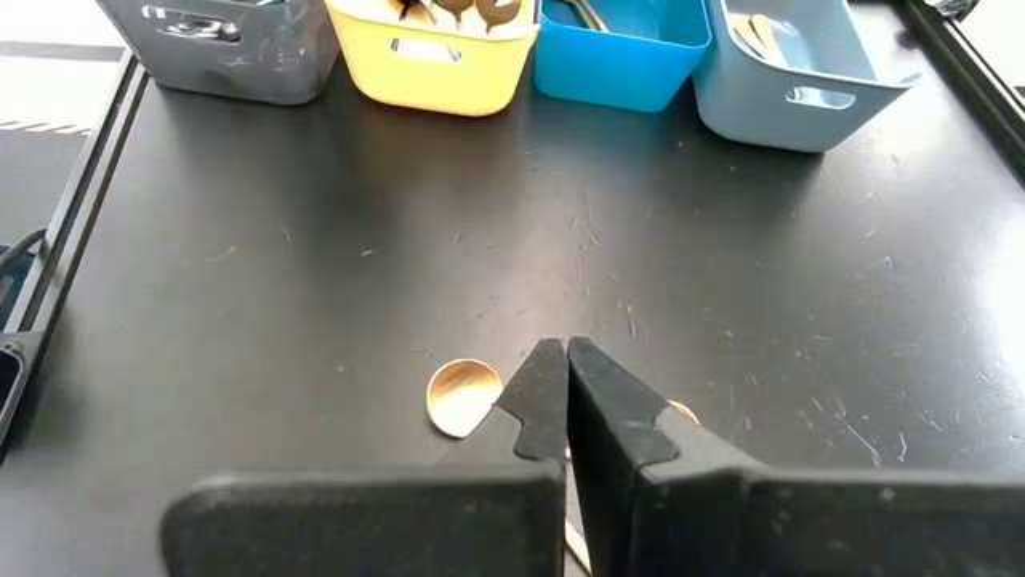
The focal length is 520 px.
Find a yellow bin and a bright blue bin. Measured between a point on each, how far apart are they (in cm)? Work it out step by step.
Yellow bin: at (428, 66), depth ~ 34.7 cm
Bright blue bin: at (625, 66), depth ~ 38.1 cm
Difference in the image plane ~ 14.0 cm
Depth difference = 38.1 - 34.7 = 3.4 cm
Total distance = sqrt(difference in the image plane**2 + depth difference**2) = sqrt(14.0**2 + 3.4**2) = 14.4 cm
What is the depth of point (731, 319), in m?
0.330
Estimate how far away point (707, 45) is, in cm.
36.1
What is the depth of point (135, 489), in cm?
24.1
